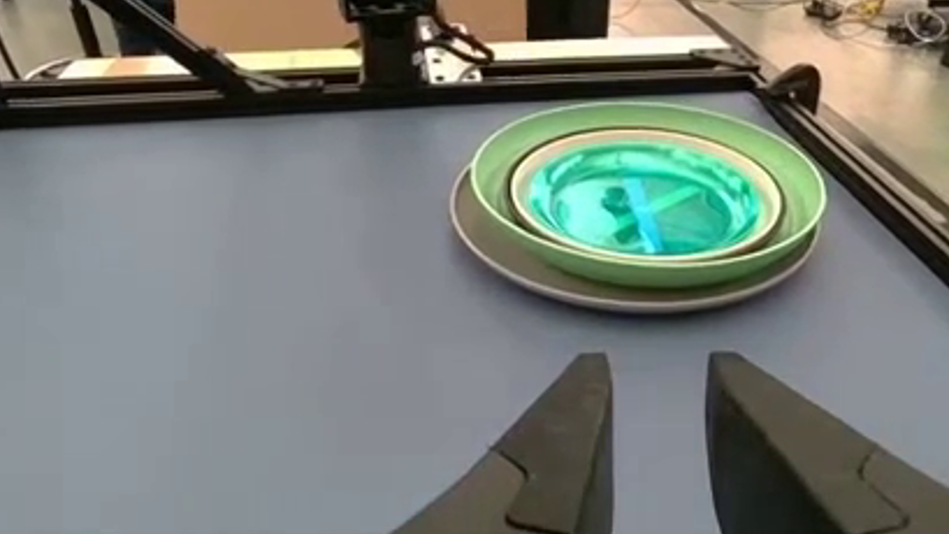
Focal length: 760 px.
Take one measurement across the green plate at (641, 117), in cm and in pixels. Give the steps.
Physical size ≈ 23.8 cm
Opposite edges: (479, 195), (824, 195)
Size in the image = 824 − 479 = 345 px
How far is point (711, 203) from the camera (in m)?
0.541
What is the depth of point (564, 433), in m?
0.080
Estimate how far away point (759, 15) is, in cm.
441.1
